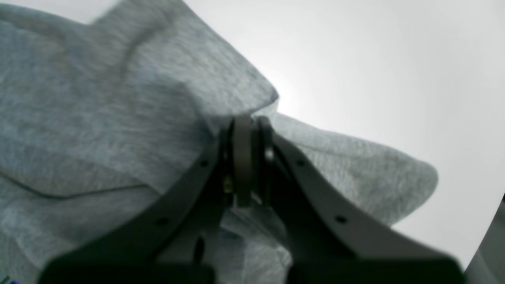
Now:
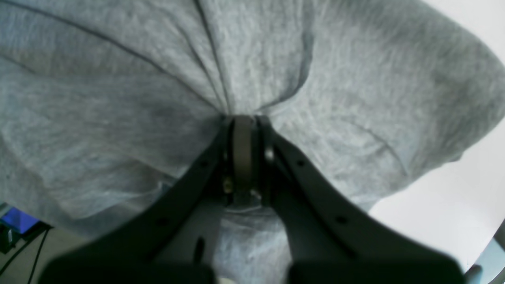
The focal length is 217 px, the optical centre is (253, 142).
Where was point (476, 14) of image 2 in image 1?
[377, 126]
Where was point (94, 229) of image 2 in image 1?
out of view
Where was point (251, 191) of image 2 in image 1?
on the gripper
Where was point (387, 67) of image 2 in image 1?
hidden
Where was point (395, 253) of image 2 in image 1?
on the gripper
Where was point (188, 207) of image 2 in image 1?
on the gripper
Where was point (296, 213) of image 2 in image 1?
on the gripper
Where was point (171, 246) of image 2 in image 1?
on the gripper
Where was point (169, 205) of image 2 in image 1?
on the gripper
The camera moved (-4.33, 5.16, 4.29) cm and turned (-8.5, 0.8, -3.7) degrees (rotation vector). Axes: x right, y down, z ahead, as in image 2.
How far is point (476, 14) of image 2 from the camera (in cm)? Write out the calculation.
In image 1: (377, 126)
Lens distortion: too large to triangulate
Depth by eye ~ 14.1 cm
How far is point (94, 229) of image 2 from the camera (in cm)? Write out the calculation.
In image 1: out of view, so can't triangulate
Depth by eye ~ 13.6 cm
